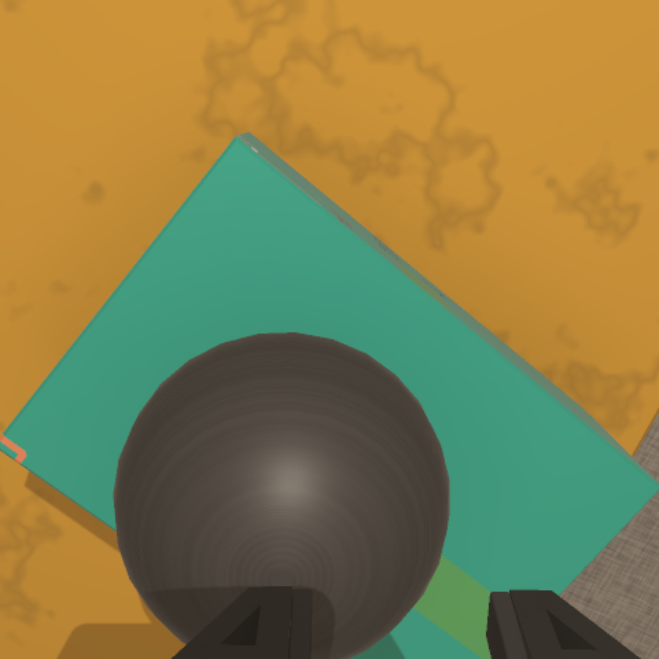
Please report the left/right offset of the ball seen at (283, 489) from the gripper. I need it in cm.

left 1.6

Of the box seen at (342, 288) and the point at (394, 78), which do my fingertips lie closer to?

box

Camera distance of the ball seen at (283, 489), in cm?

14.7

